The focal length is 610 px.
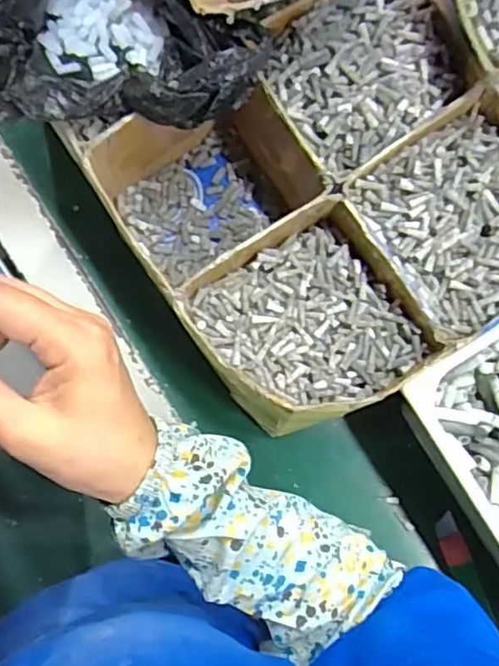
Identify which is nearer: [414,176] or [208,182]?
[414,176]

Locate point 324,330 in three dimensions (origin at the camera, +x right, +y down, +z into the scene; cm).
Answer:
(5.5, 0.0, 46.3)

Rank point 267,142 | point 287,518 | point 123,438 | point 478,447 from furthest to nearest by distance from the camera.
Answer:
point 267,142 → point 478,447 → point 287,518 → point 123,438

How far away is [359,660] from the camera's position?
0.948ft

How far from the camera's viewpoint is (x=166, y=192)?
0.54 m

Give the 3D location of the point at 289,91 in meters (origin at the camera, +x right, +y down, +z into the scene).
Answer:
(0.027, -0.167, 0.454)

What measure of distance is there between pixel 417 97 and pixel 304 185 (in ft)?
0.32

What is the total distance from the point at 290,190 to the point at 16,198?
9.34 inches

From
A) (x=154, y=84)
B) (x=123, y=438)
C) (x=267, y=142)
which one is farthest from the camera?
(x=267, y=142)

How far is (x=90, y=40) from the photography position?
0.46 meters

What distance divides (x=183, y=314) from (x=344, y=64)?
20.5 centimetres

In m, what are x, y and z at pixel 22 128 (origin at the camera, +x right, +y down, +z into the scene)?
(-0.202, -0.180, 0.559)

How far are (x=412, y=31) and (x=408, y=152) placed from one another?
8.1cm

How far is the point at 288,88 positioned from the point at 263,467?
11.78 inches

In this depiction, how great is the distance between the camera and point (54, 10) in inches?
17.86

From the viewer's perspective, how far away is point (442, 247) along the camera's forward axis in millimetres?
445

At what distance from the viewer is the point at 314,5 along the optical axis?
1.530 ft

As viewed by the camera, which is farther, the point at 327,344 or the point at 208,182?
the point at 208,182

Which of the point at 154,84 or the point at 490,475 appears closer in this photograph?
the point at 154,84

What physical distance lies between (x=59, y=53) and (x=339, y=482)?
0.40 meters

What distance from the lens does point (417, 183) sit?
455 millimetres

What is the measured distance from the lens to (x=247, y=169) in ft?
1.79

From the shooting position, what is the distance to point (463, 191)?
1.504 ft
